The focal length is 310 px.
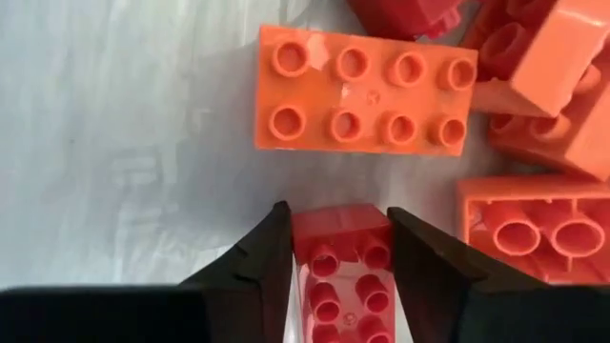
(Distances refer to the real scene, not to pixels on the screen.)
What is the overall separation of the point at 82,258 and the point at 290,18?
0.10m

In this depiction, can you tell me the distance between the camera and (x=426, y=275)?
74 mm

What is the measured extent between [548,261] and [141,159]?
0.13 meters

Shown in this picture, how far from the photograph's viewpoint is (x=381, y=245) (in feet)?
0.29

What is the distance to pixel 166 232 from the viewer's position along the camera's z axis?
99 mm

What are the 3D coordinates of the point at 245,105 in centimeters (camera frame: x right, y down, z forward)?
(-1.7, -2.0, 9.4)

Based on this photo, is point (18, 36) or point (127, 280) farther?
point (127, 280)

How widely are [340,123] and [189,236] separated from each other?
0.06 metres

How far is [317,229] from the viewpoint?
92 millimetres

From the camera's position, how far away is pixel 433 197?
0.368 ft

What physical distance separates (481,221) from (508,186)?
0.01m

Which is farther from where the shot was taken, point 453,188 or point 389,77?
point 453,188

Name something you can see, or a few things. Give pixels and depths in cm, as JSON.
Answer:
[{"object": "small red brick", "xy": [343, 277], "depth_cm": 9.2}, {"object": "orange eight-stud brick", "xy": [367, 90], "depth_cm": 7.7}]

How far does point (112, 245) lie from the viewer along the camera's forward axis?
9.7 centimetres

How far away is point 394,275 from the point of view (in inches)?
3.70

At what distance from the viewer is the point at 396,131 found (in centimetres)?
8.1

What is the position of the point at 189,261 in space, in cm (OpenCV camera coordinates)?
(-3.8, 3.0, 10.3)

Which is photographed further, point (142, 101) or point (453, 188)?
point (453, 188)
